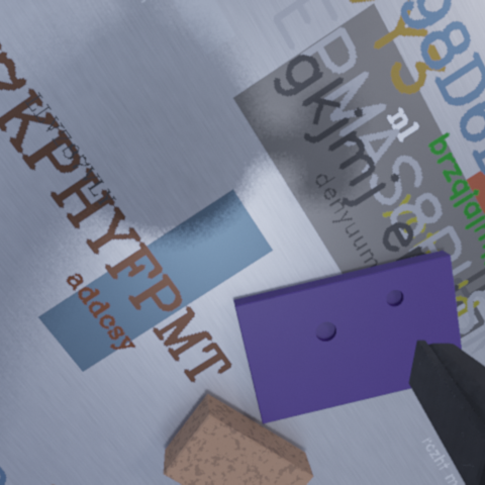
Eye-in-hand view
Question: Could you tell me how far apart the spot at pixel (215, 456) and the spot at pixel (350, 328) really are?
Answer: roughly 8.8 centimeters

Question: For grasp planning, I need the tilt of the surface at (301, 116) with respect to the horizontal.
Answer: roughly 0 deg

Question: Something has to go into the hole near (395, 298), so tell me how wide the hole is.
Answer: roughly 0.9 centimeters

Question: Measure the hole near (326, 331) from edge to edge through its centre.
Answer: roughly 1.0 centimeters

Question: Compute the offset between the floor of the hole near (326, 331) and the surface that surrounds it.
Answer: roughly 0.3 centimeters

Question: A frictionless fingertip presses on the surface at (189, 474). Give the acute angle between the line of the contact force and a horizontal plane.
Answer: roughly 90 deg

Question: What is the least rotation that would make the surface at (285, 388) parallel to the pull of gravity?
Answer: roughly 90 deg

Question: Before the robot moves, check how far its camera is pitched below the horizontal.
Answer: roughly 75 deg

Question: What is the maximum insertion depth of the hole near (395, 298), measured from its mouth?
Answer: roughly 0.3 centimeters

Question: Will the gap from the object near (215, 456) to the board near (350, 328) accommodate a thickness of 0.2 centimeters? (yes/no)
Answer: yes

